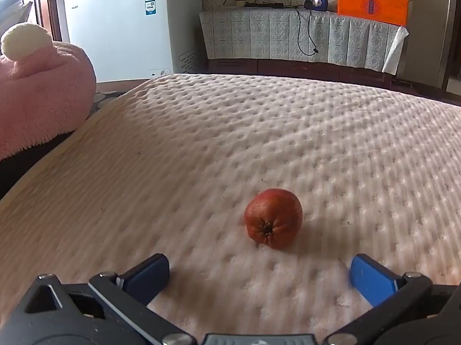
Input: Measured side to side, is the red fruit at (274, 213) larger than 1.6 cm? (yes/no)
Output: Yes
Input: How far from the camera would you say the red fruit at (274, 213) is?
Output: 15.1 cm
